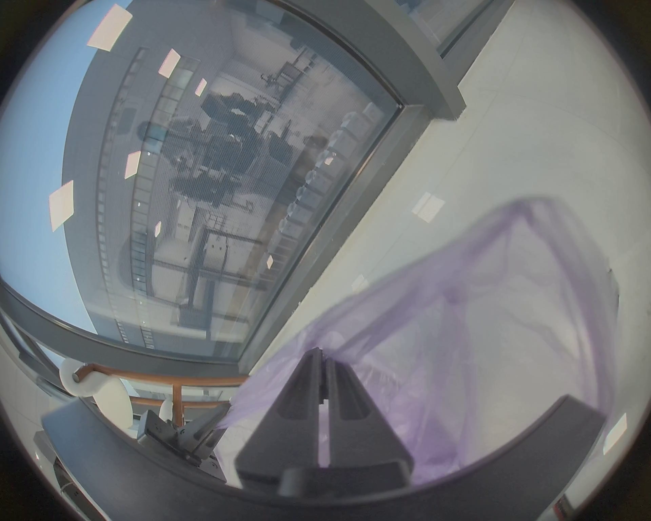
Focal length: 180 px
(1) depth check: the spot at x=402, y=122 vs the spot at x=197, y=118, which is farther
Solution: the spot at x=402, y=122
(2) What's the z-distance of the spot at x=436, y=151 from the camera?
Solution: about 33.9 cm
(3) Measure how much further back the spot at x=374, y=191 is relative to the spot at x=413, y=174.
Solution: about 8.1 cm
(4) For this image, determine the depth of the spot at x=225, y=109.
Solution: about 29.8 cm
